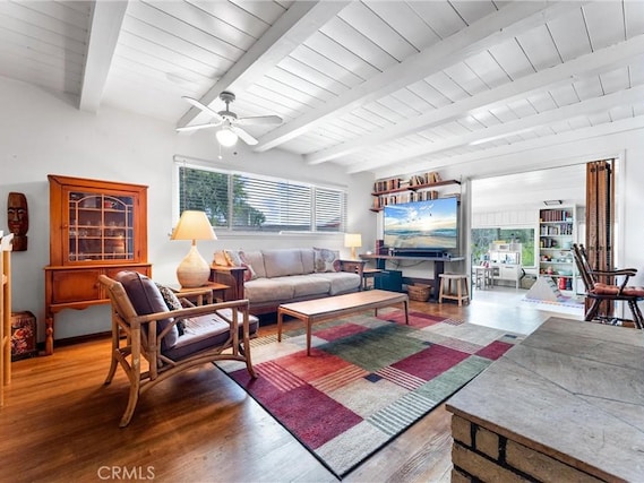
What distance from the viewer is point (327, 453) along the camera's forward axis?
4.86 feet

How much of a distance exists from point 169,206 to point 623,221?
5.58 metres

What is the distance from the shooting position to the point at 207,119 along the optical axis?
11.8 feet

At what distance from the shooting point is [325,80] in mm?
2753

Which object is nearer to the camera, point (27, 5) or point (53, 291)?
point (27, 5)

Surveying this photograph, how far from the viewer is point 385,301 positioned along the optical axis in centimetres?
329

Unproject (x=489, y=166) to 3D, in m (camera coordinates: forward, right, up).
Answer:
(4.74, 2.71, 1.21)

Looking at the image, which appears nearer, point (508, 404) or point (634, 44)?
point (508, 404)

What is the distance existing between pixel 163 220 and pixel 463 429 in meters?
3.85

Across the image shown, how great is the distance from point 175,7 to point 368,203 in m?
4.77

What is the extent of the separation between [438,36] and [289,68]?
120cm

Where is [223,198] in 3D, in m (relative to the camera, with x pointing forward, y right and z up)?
(4.38, -1.40, 0.62)

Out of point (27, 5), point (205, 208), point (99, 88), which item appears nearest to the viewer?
point (27, 5)

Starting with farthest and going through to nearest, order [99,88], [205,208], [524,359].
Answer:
[205,208], [99,88], [524,359]

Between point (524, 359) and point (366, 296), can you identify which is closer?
point (524, 359)

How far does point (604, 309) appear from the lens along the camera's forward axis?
147 inches

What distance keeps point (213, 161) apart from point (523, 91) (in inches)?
144

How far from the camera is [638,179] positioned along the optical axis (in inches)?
134

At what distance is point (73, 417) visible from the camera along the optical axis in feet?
6.03

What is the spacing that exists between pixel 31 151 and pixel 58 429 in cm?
271

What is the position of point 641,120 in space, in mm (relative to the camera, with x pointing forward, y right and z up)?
(3323, 3699, 1402)

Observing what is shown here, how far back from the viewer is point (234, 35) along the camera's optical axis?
2173mm

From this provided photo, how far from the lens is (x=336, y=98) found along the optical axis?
3050 millimetres
